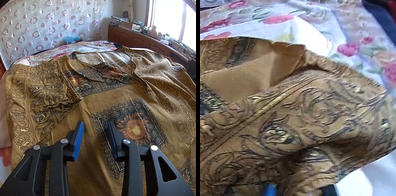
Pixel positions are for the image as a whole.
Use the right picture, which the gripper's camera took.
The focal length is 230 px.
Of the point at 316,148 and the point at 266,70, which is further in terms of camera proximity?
the point at 266,70

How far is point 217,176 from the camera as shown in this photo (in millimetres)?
117

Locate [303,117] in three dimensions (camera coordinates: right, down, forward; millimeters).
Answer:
(3, 11, 125)

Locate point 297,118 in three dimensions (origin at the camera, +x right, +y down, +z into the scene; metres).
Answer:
(0.000, 0.011, 0.125)

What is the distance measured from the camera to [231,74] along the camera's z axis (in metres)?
0.181

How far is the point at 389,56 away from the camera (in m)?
0.669

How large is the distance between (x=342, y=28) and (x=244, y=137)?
2.560 feet

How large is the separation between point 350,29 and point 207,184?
0.801 m

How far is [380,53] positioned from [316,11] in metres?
0.418

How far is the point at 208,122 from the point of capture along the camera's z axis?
131 millimetres

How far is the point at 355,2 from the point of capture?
1.019 meters

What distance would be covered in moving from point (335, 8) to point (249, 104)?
972 mm

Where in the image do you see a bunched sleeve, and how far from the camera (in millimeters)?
(300, 120), 124 millimeters

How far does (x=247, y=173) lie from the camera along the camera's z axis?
0.117 meters

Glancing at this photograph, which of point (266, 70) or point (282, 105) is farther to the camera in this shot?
point (266, 70)

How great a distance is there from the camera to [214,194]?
0.117 m

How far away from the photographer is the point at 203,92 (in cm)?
17.3
